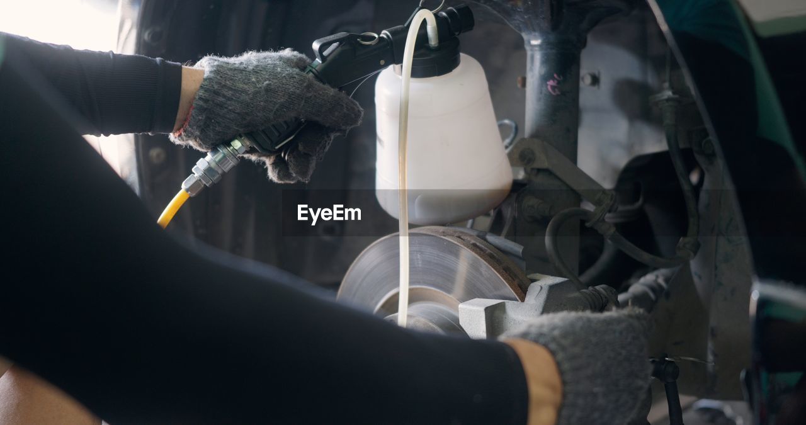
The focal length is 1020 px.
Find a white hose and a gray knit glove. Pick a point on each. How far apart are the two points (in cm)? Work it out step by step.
White hose: at (402, 154), depth ≈ 100.5 cm
Gray knit glove: at (264, 106), depth ≈ 102.4 cm
Difference in the image plane ≈ 14.7 cm
Depth difference = 102.4 − 100.5 = 1.9 cm
Straight-line distance = √(difference in the image plane² + depth difference²) = √(14.7² + 1.9²) = 14.8 cm
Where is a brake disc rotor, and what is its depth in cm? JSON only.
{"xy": [431, 276], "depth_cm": 113.9}
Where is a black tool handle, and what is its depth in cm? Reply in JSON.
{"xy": [356, 66], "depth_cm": 105.6}
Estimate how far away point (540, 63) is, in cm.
117.5
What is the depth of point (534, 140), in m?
1.17
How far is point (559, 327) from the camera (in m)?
0.78
